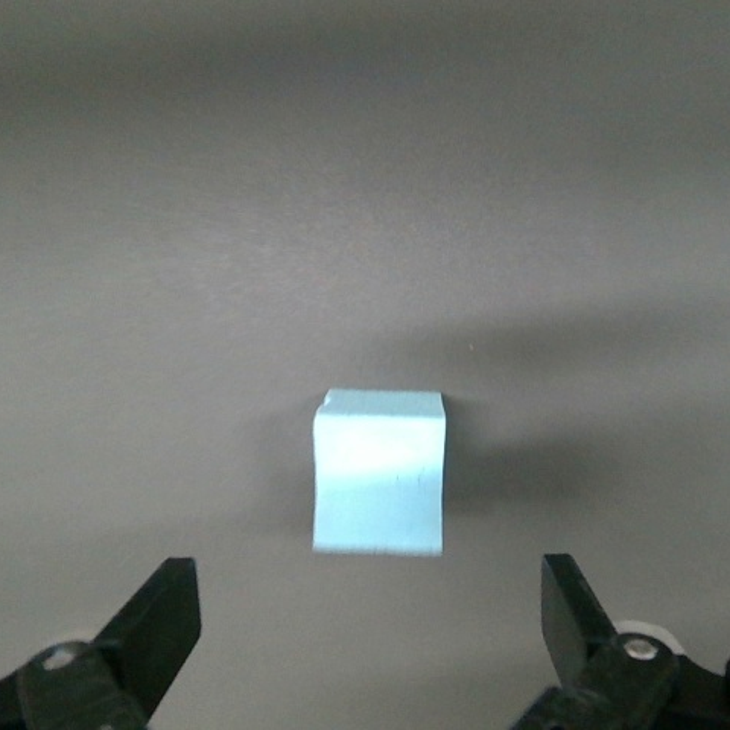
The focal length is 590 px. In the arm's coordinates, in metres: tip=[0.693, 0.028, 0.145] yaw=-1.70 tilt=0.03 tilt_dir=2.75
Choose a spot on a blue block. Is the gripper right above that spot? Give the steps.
Blue block: at (379, 440)
Where the gripper would land: (387, 488)
Offset right in the picture ≈ -0.003 m
Offset up in the picture ≈ 0.022 m
Picture right, in the arm's axes = (cos(yaw), sin(yaw)) = (cos(-1.70), sin(-1.70)) = (-0.129, -0.992)
Picture up, in the arm's axes = (-sin(yaw), cos(yaw)) = (0.992, -0.129)
Move = offset right × picture right + offset up × picture up = -0.003 × (-0.129, -0.992) + 0.022 × (0.992, -0.129) = (0.022, 0.000) m
Goal = tip + move = (0.693, 0.028) + (0.022, 0.000) = (0.715, 0.028) m
Length of the move = √(0.022² + 0.000²) = 0.022 m
Lined up (within 0.02 m)? 0.022 ≥ 0.02, so no
